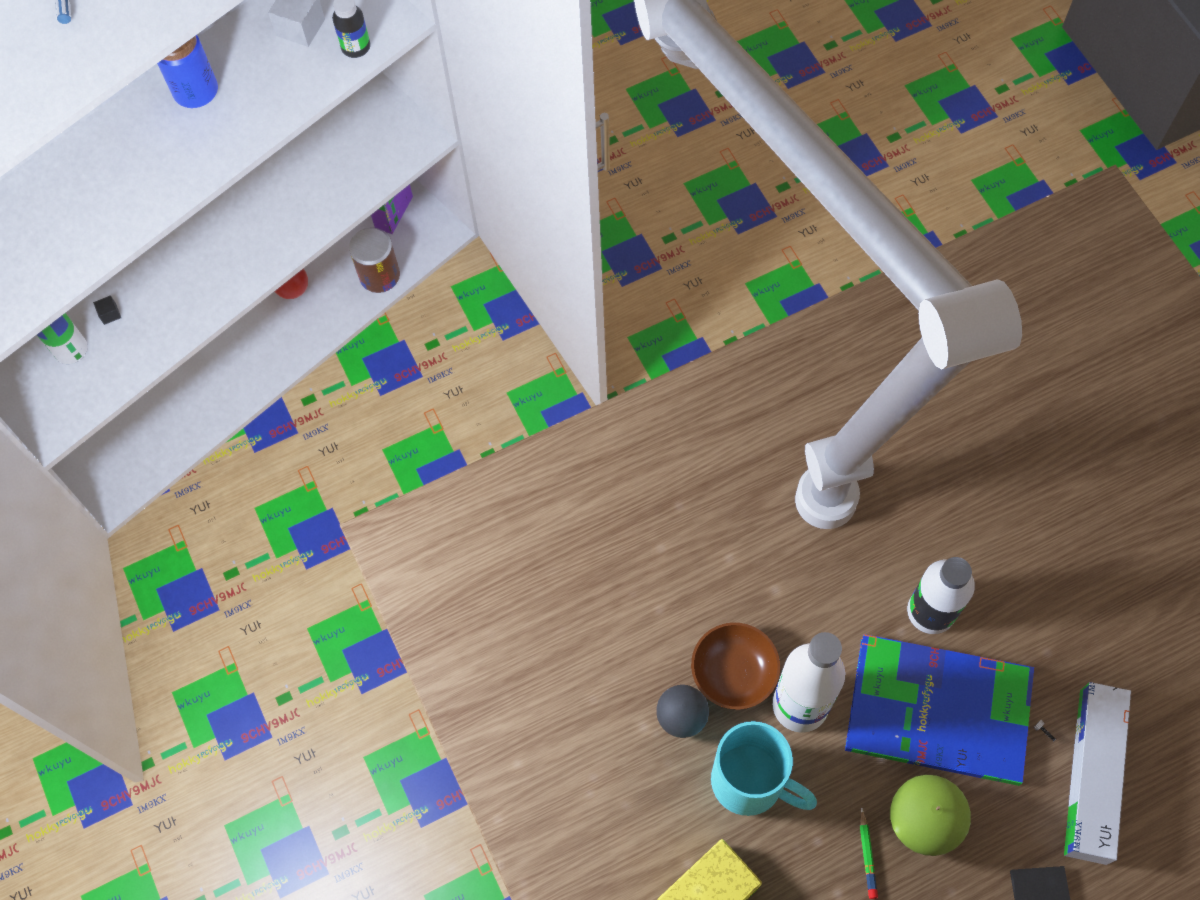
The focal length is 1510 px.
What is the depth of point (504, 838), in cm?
156.8
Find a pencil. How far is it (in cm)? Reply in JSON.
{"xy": [868, 857], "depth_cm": 154.4}
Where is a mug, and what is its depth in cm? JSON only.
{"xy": [756, 771], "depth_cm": 158.5}
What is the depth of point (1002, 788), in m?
1.576
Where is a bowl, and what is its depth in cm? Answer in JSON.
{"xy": [735, 665], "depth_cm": 162.9}
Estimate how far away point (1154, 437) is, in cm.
172.5
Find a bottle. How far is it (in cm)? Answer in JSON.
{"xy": [809, 683], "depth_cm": 145.5}
